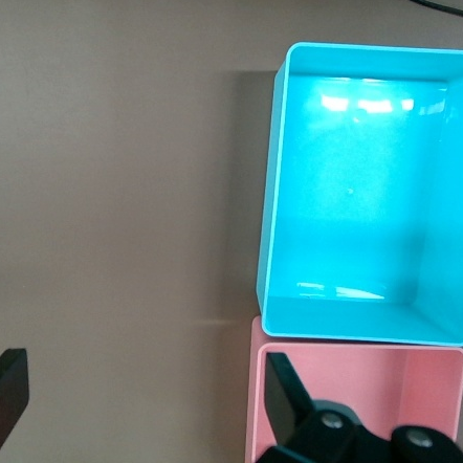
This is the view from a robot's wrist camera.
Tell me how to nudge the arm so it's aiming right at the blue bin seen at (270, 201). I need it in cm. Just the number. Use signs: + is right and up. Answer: [12.1, 3.8]
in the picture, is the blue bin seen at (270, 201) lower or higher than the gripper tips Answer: higher
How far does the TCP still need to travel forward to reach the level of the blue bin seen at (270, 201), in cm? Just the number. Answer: 30.4
